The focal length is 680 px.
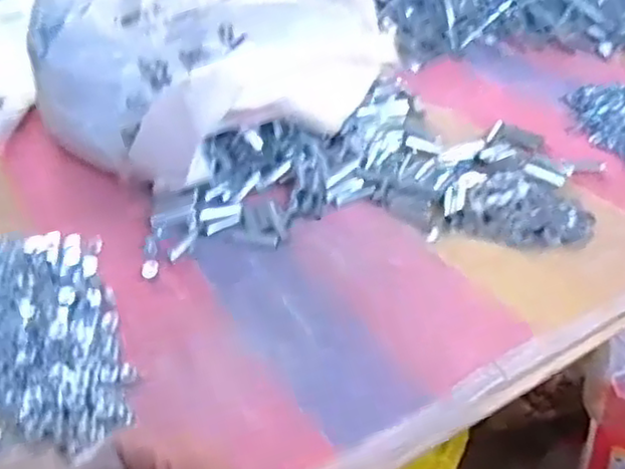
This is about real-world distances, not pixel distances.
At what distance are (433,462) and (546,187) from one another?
1.367 feet

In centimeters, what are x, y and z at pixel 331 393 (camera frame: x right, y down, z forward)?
(1.3, 11.7, 50.6)

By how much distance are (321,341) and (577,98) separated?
513 mm

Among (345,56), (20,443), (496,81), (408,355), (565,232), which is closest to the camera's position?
(20,443)

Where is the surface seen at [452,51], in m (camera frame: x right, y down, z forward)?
(0.196, -0.258, 0.968)

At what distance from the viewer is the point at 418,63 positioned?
3.169 ft

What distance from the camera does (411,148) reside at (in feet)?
2.416

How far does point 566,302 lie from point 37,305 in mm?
441

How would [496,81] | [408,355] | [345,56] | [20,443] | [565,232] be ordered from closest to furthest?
[20,443] → [408,355] → [565,232] → [345,56] → [496,81]

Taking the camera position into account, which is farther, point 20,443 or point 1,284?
point 1,284

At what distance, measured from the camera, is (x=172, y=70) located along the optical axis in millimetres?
673

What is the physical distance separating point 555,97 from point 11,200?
0.659m

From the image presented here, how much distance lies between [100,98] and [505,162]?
430 millimetres

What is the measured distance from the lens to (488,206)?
66.2cm

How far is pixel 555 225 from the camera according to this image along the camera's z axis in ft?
2.139

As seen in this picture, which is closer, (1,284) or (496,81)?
(1,284)

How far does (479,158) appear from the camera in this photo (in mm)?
749

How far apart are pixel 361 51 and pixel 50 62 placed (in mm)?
339

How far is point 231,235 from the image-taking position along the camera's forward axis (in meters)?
0.633

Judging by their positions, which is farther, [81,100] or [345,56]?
[345,56]

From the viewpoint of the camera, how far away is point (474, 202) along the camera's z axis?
0.672 meters

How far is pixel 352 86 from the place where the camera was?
0.762 metres

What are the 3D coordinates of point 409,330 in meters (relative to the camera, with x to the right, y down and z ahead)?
(0.077, 0.077, 0.552)
